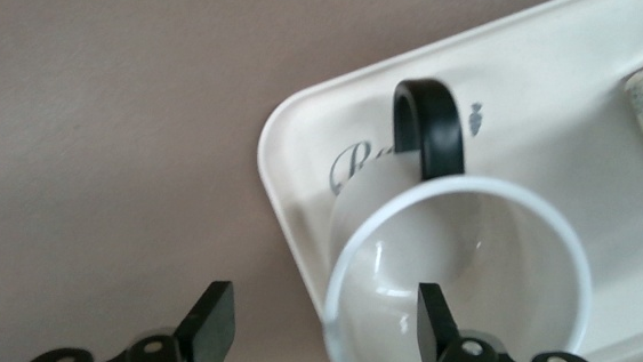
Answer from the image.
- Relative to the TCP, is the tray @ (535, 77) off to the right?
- Yes.
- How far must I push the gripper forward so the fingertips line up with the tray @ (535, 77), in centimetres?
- 7.2 cm.
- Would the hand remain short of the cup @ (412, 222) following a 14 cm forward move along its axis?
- No.
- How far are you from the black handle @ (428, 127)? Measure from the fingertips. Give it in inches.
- 3.1 in.
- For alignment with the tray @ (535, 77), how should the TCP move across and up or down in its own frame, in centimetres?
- 10.5 cm right; 9.4 cm up.
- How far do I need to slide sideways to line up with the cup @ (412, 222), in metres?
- 0.042 m right.
